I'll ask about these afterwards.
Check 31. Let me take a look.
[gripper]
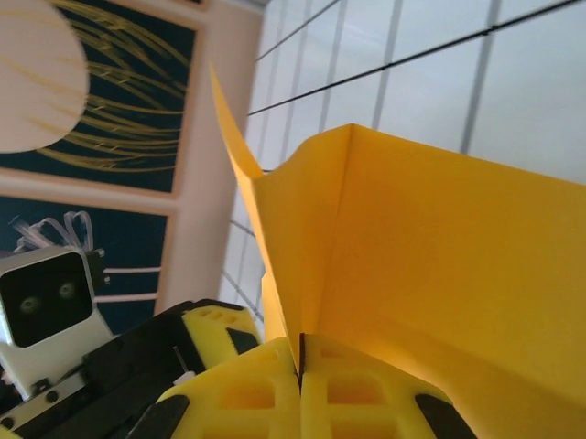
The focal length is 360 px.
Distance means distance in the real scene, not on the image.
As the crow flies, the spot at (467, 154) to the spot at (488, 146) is 1.4 cm.
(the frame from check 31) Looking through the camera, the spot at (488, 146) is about 21.1 cm away.
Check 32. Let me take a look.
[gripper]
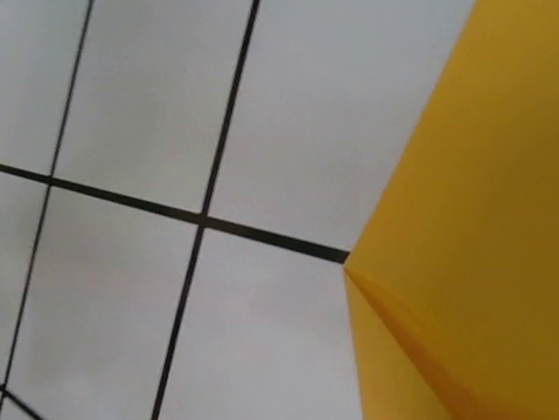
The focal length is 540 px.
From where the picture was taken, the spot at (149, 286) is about 19.3 cm away.
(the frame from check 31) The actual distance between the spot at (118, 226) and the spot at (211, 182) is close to 18.7 cm.
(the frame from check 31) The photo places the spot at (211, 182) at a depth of 70.3 cm.
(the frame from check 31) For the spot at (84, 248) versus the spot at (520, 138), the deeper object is the spot at (84, 248).
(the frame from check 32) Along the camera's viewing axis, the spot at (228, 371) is 16.5 cm out.
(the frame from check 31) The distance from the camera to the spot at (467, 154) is 22.3 cm.
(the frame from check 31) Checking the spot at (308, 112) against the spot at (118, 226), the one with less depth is the spot at (308, 112).
